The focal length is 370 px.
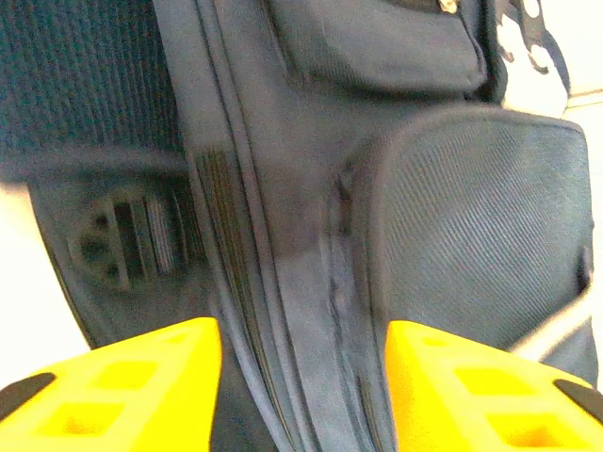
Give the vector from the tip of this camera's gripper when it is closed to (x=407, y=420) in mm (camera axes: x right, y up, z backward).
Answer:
(22, -12, 17)

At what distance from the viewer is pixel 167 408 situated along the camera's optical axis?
61mm

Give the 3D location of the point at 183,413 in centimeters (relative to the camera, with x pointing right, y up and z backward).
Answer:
(-2.2, -3.6, -6.9)

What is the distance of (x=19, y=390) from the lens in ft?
0.196

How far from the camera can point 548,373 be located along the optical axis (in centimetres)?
6.6

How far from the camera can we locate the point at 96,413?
5.9cm

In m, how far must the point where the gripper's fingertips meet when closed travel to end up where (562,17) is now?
0.614

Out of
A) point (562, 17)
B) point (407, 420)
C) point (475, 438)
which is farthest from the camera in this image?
point (562, 17)

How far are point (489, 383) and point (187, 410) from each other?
0.194ft

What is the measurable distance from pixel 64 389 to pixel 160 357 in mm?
16

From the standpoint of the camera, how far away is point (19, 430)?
0.167ft

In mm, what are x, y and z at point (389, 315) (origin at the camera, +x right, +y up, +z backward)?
(31, -31, -126)

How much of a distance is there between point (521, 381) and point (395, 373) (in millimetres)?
30

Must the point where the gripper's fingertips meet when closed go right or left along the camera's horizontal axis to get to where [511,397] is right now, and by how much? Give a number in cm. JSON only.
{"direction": "right", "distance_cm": 3.3}

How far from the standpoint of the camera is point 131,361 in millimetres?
71

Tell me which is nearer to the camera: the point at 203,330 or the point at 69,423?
the point at 69,423

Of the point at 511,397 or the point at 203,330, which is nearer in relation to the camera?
the point at 511,397

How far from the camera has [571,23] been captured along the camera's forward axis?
49.9 centimetres

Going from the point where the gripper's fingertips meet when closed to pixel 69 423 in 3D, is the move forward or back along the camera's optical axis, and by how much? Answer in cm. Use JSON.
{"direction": "back", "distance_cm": 3.6}

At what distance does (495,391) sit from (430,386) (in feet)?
0.053

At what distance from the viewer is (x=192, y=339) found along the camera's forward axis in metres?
0.078

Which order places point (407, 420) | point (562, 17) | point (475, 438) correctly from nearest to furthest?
point (475, 438)
point (407, 420)
point (562, 17)

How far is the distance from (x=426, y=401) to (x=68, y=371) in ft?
0.212

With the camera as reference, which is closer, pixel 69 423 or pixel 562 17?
pixel 69 423

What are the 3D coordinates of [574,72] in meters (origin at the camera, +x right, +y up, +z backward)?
(0.446, 0.248, -0.594)

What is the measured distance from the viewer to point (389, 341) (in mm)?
91
